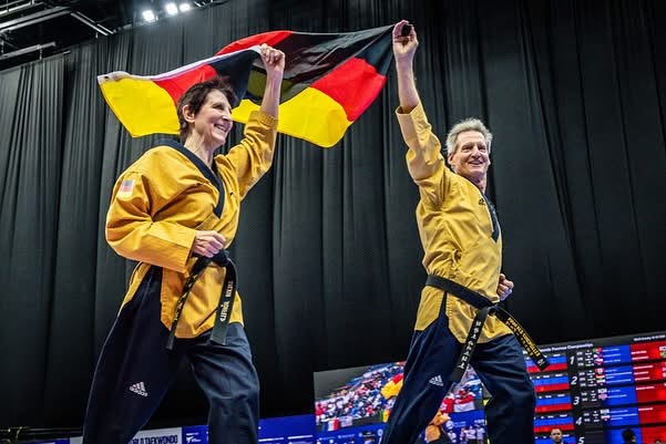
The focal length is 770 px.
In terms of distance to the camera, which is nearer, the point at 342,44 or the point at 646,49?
the point at 342,44

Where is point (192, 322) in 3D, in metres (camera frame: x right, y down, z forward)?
(-0.38, 0.27, 2.08)

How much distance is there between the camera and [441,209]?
278 centimetres

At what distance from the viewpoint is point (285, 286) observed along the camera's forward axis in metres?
7.51

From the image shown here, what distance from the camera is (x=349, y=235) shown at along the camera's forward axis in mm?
7391

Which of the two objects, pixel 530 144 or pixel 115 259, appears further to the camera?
pixel 115 259

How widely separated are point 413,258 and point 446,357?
4587 mm

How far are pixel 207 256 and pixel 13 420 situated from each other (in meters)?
6.99

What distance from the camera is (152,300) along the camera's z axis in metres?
2.13

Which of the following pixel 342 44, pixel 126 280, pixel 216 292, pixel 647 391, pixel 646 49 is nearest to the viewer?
pixel 216 292

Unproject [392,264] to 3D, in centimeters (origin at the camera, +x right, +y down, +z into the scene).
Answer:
(56, 39, 713)

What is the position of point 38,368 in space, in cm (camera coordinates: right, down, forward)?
(-315, 156, 817)

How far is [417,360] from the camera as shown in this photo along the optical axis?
2555 mm

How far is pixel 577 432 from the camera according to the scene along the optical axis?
5.86 m

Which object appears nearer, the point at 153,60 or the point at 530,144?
the point at 530,144

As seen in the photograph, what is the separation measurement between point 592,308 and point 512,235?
2.98 ft

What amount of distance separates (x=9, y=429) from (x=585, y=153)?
6061mm

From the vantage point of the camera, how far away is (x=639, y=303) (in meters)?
6.33

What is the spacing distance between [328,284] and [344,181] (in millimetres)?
1053

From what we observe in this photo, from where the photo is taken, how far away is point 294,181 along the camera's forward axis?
25.8ft

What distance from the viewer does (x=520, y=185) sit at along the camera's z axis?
6.83 metres

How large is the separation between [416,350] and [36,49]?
28.4 feet

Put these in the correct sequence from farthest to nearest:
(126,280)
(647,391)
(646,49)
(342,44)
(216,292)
1. (126,280)
2. (646,49)
3. (647,391)
4. (342,44)
5. (216,292)
